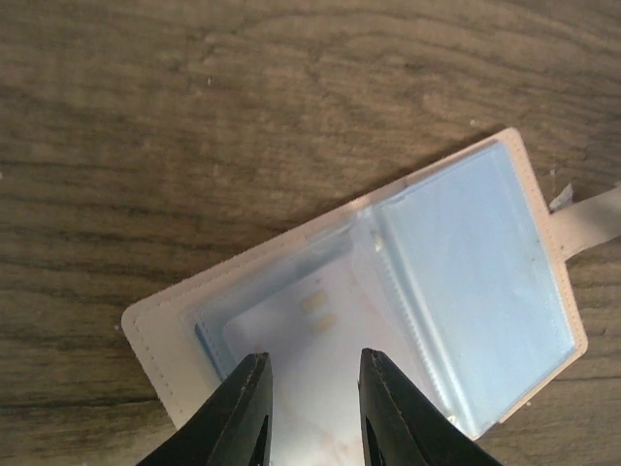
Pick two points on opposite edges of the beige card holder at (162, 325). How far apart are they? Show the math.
Real size ≈ 8.5 cm
Edge pixels: (345, 204), (444, 412)
Size in the image = √((444 - 345)² + (412 - 204)²) = 230 px
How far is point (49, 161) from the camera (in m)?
0.101
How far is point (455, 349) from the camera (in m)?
0.140
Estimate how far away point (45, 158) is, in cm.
10.1
